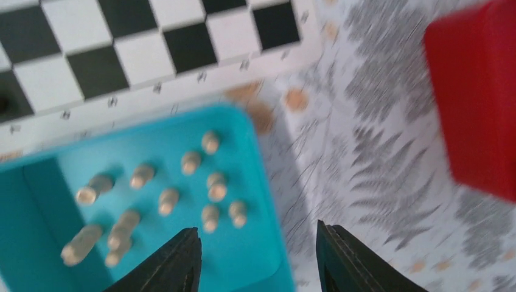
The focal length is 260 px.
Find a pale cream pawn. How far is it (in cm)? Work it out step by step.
Position in the image: (78, 249)
Endpoints: (74, 237), (89, 252)
Apparent span = sqrt((89 - 74)^2 + (252 - 237)^2) = 21 px
True span ≈ 1.6 cm
Depth = focal length * true span / apparent span = 260 * 1.6 / 21 = 19.8 cm
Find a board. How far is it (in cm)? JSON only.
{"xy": [106, 59], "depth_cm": 20.2}
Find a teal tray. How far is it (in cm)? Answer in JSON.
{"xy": [44, 217], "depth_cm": 21.6}
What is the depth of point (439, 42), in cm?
23.1
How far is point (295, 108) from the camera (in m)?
0.239
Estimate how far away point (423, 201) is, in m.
0.287
